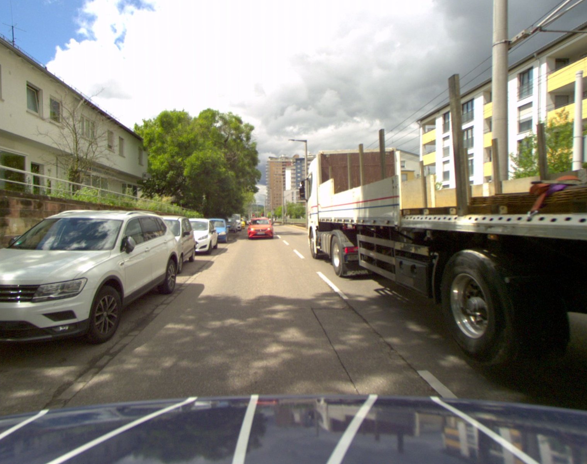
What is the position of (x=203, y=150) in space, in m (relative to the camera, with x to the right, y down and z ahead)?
(-6.58, -5.83, 24.46)

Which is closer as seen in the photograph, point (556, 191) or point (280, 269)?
point (556, 191)

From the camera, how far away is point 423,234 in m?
4.23

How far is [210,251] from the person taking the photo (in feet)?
45.9

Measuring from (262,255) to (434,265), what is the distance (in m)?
10.3

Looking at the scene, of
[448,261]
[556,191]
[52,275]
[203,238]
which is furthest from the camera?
[203,238]

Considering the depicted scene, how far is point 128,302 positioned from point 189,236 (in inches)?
248

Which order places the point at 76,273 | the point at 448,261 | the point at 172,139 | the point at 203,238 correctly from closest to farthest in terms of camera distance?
the point at 76,273
the point at 448,261
the point at 203,238
the point at 172,139

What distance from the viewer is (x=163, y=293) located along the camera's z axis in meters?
6.57

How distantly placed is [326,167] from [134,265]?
6.69 metres

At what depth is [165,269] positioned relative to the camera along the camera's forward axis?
6593 mm

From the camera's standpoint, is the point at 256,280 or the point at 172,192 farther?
the point at 172,192

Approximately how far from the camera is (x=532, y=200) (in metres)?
5.99

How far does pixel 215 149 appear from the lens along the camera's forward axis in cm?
2474

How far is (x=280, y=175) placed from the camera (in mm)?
67459

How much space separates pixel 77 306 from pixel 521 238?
4.27 meters

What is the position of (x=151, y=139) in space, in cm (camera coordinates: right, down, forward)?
(-1105, -709, 2563)

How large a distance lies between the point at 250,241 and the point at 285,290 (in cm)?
1494

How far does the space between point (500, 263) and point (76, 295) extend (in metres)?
4.10

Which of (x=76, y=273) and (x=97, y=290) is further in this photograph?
(x=76, y=273)

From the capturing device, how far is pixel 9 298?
3.31 metres

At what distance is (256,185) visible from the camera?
194 ft

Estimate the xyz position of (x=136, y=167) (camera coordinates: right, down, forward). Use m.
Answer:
(-12.69, -5.14, 26.58)
